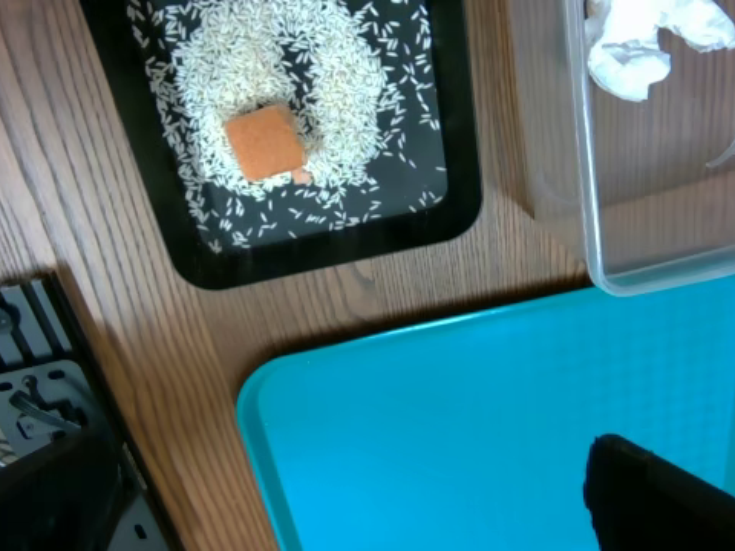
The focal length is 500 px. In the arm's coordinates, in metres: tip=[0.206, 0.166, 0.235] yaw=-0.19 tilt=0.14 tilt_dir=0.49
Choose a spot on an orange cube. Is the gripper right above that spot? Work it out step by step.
Orange cube: at (264, 138)
Going straight down, the gripper lands at: (309, 195)
Gap right in the picture ≈ -0.026 m
Gap up in the picture ≈ 0.038 m
Picture right, in the arm's axes = (cos(yaw), sin(yaw)) = (cos(-0.19), sin(-0.19)) = (0.982, -0.189)
Picture up, in the arm's axes = (-sin(yaw), cos(yaw)) = (0.189, 0.982)
Move = gap right × picture right + gap up × picture up = -0.026 × (0.982, -0.189) + 0.038 × (0.189, 0.982) = (-0.018, 0.042) m
Goal = tip + move = (0.206, 0.166) + (-0.018, 0.042) = (0.188, 0.208) m
Length of the move = √((-0.018)² + 0.042²) = 0.046 m
Lined up (within 0.02 m)? 0.046 ≥ 0.02, so no
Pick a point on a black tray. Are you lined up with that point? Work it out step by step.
Black tray: at (233, 268)
Going straight down, the gripper lands at: (309, 195)
Gap right in the picture ≈ -0.051 m
Gap up in the picture ≈ -0.046 m
Picture right, in the arm's axes = (cos(yaw), sin(yaw)) = (cos(-0.19), sin(-0.19)) = (0.982, -0.189)
Picture up, in the arm's axes = (-sin(yaw), cos(yaw)) = (0.189, 0.982)
Move = gap right × picture right + gap up × picture up = -0.051 × (0.982, -0.189) + (-0.046) × (0.189, 0.982) = (-0.059, -0.036) m
Goal = tip + move = (0.206, 0.166) + (-0.059, -0.036) = (0.147, 0.130) m
Length of the move = √((-0.059)² + (-0.036)²) = 0.069 m
Lined up (within 0.02 m)? 0.069 ≥ 0.02, so no
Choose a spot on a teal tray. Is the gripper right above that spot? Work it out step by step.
Teal tray: at (423, 426)
Going straight down, the gripper lands at: (309, 195)
Gap right in the picture ≈ 0.086 m
Gap up in the picture ≈ -0.186 m
Picture right, in the arm's axes = (cos(yaw), sin(yaw)) = (cos(-0.19), sin(-0.19)) = (0.982, -0.189)
Picture up, in the arm's axes = (-sin(yaw), cos(yaw)) = (0.189, 0.982)
Move = gap right × picture right + gap up × picture up = 0.086 × (0.982, -0.189) + (-0.186) × (0.189, 0.982) = (0.049, -0.199) m
Goal = tip + move = (0.206, 0.166) + (0.049, -0.199) = (0.255, -0.033) m
Length of the move = √(0.049² + (-0.199)²) = 0.205 m
Lined up (within 0.02 m)? 0.205 ≥ 0.02, so no
